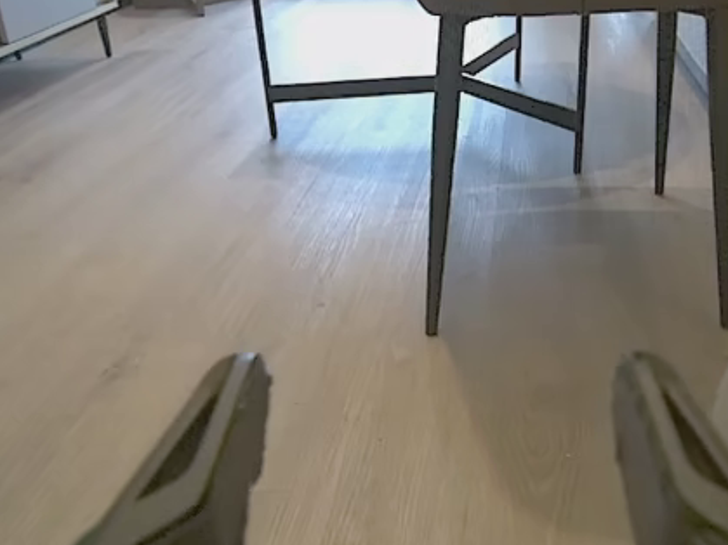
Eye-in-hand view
### Which is more close to camera, the spot at pixel (120, 129) or the spot at pixel (26, 497)?
The spot at pixel (26, 497).

### What's the 3D distance the spot at pixel (152, 242) to the spot at pixel (56, 535)? Measure in metres.
Approx. 0.71 metres.

### Depth-wise, the spot at pixel (548, 351) or the spot at pixel (152, 242): which comes first?
The spot at pixel (548, 351).

### At what distance from the camera does the spot at pixel (390, 39) appear? Measure in metres.
Approx. 2.89 metres.

### Depth reading at the spot at pixel (398, 186)? Measure in metres.
Approx. 1.65 metres.

### distance from camera to the spot at pixel (56, 535)? Measure in metres.
Approx. 0.89 metres.

